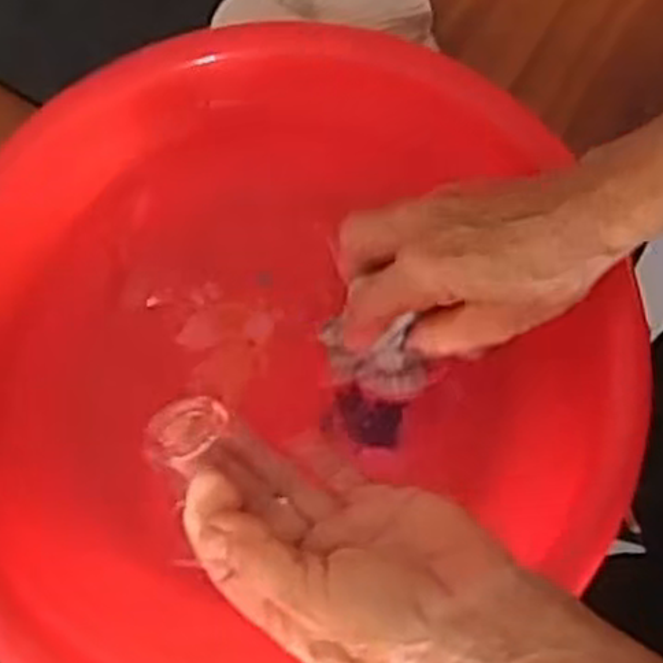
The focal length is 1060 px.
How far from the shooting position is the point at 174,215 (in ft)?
1.720

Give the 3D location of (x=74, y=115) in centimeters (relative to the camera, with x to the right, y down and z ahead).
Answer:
(-11.6, -9.8, 48.2)

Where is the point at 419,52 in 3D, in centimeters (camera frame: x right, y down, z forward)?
(4.0, -12.7, 47.3)

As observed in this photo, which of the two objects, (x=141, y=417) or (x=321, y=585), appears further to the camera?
(x=141, y=417)

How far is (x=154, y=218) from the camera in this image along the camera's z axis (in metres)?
0.523

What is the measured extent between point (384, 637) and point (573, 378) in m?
0.139

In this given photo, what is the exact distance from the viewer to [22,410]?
480 mm

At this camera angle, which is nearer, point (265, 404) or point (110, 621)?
point (110, 621)

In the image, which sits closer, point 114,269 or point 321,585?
point 321,585

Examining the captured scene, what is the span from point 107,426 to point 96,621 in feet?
0.288

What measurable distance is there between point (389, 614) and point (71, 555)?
6.69 inches

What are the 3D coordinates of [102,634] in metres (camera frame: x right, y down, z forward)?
(-0.090, 0.119, 0.444)

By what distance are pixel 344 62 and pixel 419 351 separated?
0.138 metres

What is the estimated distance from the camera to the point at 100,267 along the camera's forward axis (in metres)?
0.511

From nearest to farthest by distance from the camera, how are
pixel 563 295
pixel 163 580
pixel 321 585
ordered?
1. pixel 321 585
2. pixel 563 295
3. pixel 163 580

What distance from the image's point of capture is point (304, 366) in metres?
0.519

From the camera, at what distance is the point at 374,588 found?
0.359m

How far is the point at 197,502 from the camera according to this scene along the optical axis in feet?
1.324

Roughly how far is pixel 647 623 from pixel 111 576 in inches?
11.20

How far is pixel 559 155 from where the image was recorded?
0.459m

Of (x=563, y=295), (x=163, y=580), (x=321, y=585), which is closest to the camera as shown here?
(x=321, y=585)

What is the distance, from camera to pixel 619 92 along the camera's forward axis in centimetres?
55.9

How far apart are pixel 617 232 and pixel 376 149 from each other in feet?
0.466
